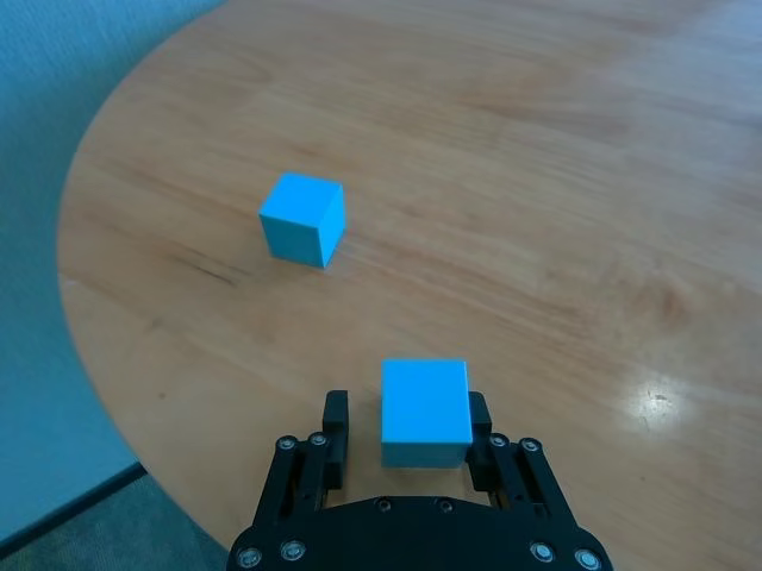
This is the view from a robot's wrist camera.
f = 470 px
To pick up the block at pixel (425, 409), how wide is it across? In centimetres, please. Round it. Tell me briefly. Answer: The estimated width of the block at pixel (425, 409) is 3 centimetres.
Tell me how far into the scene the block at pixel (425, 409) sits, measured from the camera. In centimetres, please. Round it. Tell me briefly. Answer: The block at pixel (425, 409) appears at a camera distance of 15 centimetres.
